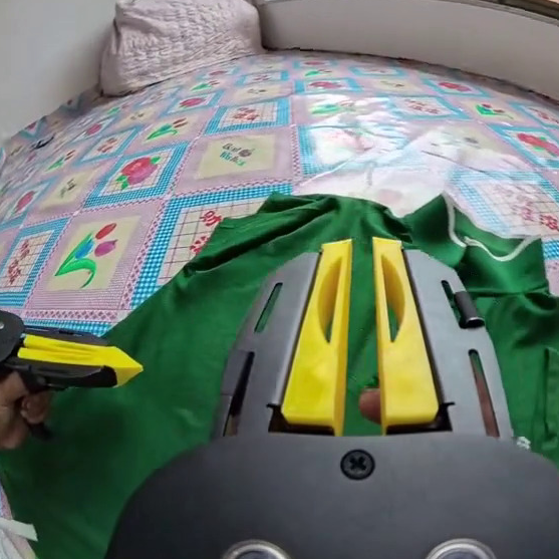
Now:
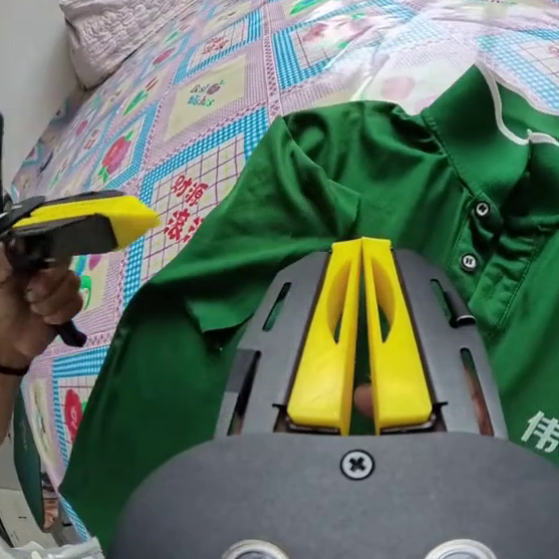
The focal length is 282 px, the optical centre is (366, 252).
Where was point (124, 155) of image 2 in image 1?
[149, 174]
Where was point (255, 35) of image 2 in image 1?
[283, 120]
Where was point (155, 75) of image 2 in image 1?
[183, 116]
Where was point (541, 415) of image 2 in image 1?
hidden
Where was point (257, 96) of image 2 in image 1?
[283, 173]
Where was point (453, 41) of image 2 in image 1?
[430, 172]
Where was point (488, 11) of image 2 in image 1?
[460, 152]
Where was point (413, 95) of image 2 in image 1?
[399, 204]
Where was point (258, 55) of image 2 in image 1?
[285, 139]
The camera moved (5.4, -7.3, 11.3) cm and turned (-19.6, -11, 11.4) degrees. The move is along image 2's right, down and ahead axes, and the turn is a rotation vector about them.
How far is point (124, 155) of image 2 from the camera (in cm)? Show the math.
Match in image 1: (149, 174)
Lens distortion: too large to triangulate
Estimated depth ≈ 45.4 cm
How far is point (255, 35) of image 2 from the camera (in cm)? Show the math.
Match in image 1: (283, 120)
Lens distortion: too large to triangulate
Estimated depth ≈ 50.8 cm
